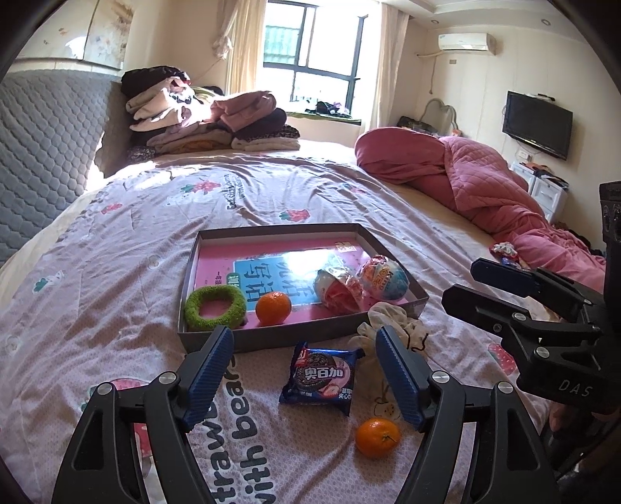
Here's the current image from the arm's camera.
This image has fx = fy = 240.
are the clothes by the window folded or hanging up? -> they're folded and stacked in piles.
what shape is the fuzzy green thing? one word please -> ring
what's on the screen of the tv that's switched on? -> nothing, the tv is off
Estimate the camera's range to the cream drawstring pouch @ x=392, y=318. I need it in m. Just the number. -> 0.237
